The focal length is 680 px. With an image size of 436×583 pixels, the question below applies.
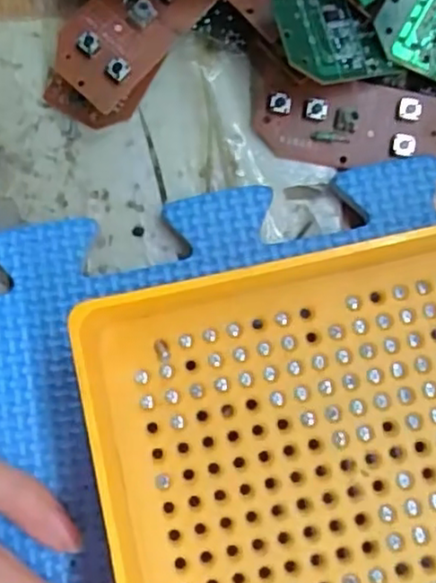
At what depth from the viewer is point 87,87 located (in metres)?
0.206

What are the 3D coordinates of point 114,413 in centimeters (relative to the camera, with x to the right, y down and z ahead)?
(-2.9, 3.3, 18.9)

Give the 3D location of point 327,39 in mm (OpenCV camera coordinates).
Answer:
(34, -78, 204)

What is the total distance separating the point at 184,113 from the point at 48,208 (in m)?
0.055

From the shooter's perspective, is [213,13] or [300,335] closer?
[300,335]

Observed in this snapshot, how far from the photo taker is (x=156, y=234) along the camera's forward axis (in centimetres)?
21.8

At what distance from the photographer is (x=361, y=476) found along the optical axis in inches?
7.50

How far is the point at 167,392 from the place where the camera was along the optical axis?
191mm

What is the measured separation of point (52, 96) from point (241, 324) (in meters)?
0.100

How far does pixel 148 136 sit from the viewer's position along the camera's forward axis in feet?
0.725

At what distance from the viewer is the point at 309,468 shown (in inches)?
7.50

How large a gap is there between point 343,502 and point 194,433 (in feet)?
0.143

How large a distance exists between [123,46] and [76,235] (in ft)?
0.202

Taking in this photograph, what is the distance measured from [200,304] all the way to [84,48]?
0.286 feet

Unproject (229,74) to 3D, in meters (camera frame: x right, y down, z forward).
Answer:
(0.004, -0.074, 0.225)

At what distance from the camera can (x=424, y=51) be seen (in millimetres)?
212

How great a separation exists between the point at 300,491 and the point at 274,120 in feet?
0.371

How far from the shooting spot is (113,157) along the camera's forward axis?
0.219 m

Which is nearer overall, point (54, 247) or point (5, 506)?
point (5, 506)

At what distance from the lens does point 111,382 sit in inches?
7.47
